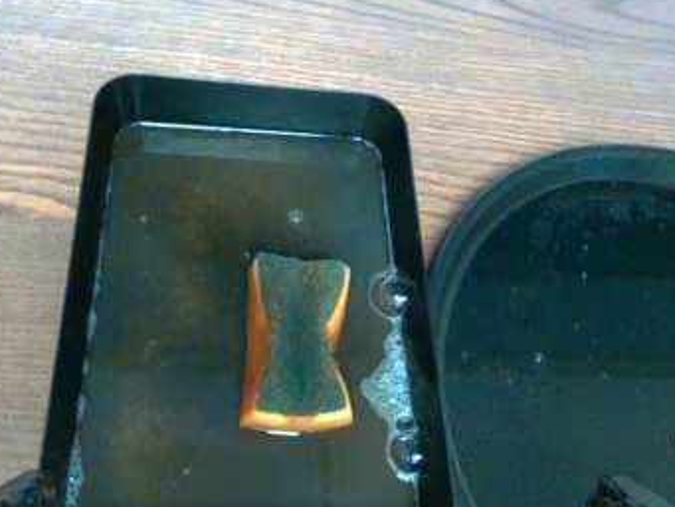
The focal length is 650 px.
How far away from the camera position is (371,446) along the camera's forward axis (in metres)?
0.334

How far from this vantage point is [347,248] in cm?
39.4

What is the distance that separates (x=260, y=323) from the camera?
33.8 cm

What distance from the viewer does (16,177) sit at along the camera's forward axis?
380 millimetres

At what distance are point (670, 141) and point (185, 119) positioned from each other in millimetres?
363

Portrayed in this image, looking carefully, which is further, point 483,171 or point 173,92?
point 483,171

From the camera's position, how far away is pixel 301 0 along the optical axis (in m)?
0.502

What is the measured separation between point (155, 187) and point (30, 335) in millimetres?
112

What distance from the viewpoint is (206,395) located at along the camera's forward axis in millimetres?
335

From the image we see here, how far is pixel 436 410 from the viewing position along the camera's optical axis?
331 mm

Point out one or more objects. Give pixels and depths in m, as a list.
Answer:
- small rectangular black tray (82, 319): 0.332 m
- orange-green sponge (299, 341): 0.330 m

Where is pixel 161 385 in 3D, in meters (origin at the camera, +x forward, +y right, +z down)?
(0.333, -0.093, 0.069)

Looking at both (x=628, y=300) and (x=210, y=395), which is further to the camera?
(x=628, y=300)

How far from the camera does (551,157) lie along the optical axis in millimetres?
443

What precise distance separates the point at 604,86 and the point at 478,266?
0.719ft

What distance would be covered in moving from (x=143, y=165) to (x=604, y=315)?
0.988 feet

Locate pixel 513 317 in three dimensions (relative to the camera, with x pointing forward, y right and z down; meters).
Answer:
(0.391, 0.106, 0.039)

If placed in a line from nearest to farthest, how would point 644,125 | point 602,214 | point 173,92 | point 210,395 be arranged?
1. point 210,395
2. point 173,92
3. point 602,214
4. point 644,125
